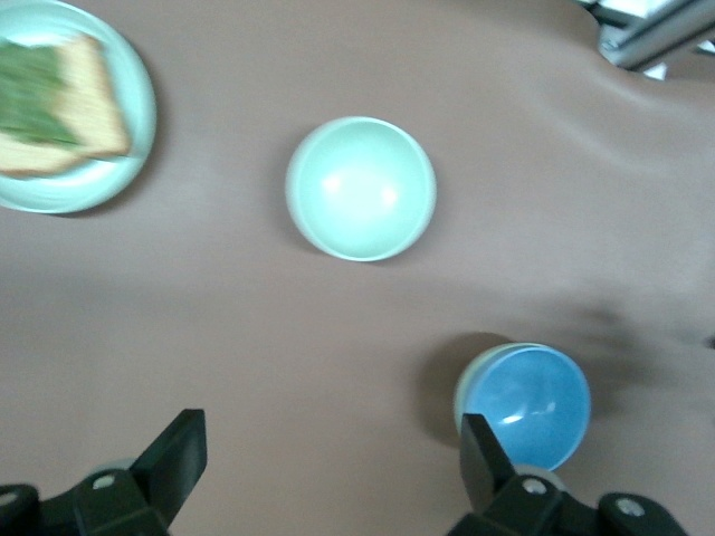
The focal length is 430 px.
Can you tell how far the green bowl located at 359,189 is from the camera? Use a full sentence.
The distance between the camera and the green bowl located at 359,189 comes out to 456mm.
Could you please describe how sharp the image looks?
Slightly soft and blurry.
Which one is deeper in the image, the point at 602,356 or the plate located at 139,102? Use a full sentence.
For the plate located at 139,102 versus the point at 602,356, the deeper object is the point at 602,356.
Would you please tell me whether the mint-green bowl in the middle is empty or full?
The mint-green bowl in the middle looks empty.
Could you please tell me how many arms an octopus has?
An octopus has eight arms.
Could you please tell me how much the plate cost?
I can't tell the plate's price from a photo.
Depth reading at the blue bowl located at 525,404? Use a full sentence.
The estimated depth of the blue bowl located at 525,404 from the camera is 476mm.
